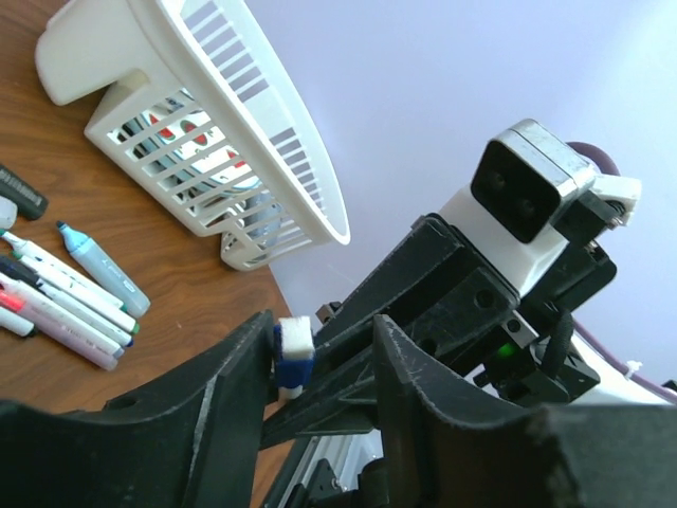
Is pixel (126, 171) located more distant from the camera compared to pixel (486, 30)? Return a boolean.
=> false
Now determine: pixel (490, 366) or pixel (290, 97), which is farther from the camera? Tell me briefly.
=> Of pixel (490, 366) and pixel (290, 97), the one with the larger depth is pixel (290, 97).
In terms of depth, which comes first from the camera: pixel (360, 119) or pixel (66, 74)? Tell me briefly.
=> In the depth comparison of pixel (360, 119) and pixel (66, 74), the closer one is pixel (66, 74).
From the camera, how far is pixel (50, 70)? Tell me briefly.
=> The estimated depth of pixel (50, 70) from the camera is 366 millimeters.
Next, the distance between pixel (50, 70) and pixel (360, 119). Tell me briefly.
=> The estimated distance from pixel (360, 119) to pixel (50, 70) is 446 millimeters.
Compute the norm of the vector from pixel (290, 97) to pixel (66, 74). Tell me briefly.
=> A string stretched from pixel (290, 97) to pixel (66, 74) would measure 369 millimeters.
